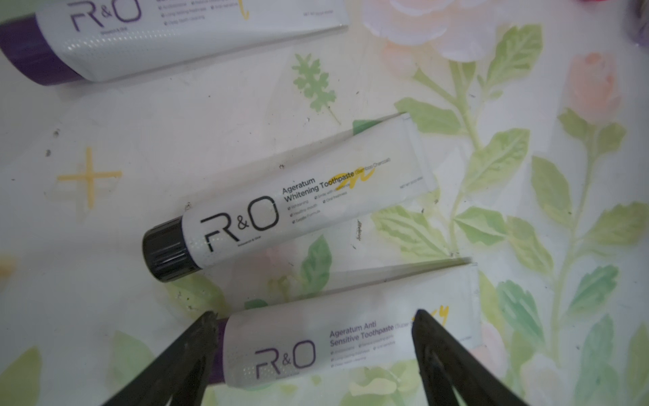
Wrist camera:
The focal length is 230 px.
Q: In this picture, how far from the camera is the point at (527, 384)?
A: I'd estimate 5.5 in.
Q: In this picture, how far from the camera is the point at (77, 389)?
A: I'd estimate 5.0 in.
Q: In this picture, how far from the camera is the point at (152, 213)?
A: I'd estimate 5.1 in.
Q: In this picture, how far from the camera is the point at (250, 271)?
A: I'd estimate 5.2 in.
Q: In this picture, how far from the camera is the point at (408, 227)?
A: I'd estimate 5.4 in.
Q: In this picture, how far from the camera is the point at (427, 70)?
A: I'd estimate 5.5 in.
